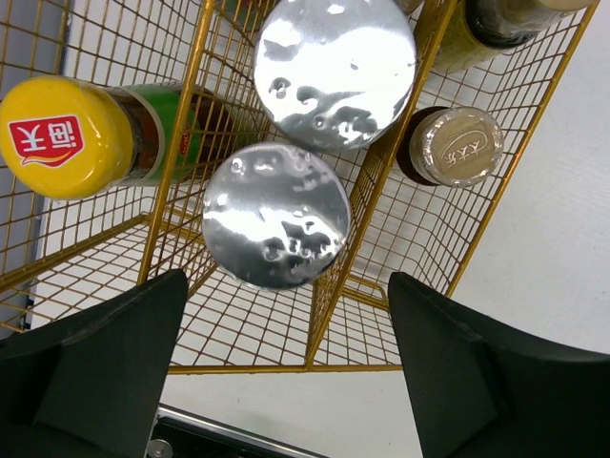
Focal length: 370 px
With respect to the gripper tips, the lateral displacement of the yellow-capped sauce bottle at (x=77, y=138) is 5.2 centimetres to the left.
